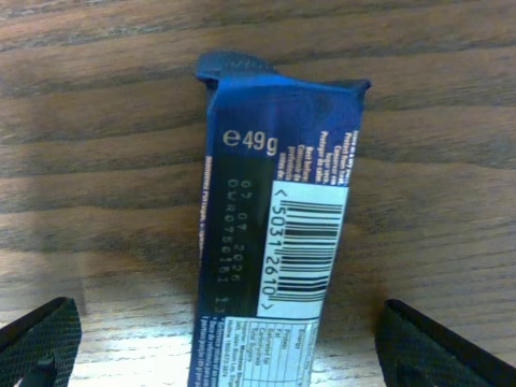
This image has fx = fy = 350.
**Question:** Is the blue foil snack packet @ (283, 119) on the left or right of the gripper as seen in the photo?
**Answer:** Going by the photo, right.

